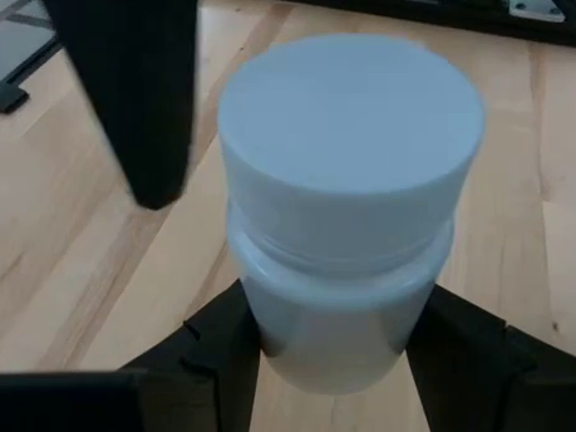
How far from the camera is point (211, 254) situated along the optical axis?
0.809 ft

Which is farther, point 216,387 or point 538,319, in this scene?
point 538,319

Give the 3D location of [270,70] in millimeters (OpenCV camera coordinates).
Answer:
(-3, -22, 62)

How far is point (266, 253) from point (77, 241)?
0.228m

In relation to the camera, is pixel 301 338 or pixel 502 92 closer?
pixel 301 338

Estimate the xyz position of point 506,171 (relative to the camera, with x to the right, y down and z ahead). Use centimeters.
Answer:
(15.5, -3.2, 28.9)

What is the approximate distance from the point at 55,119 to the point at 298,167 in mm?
332

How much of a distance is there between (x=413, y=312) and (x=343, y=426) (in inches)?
5.57

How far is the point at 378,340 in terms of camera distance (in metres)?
0.077

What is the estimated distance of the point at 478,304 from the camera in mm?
227

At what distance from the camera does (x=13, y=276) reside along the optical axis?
236 mm

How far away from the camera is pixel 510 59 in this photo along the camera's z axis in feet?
1.224

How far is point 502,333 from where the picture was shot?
2.77 inches

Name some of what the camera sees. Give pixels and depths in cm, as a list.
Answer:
- cap (352, 118): 5.5 cm

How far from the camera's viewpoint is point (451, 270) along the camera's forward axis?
0.788ft

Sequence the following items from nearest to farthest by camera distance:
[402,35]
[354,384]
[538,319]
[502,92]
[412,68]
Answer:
[412,68] < [354,384] < [538,319] < [502,92] < [402,35]

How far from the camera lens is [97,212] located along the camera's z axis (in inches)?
10.41

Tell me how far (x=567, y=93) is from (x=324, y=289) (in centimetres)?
38.2
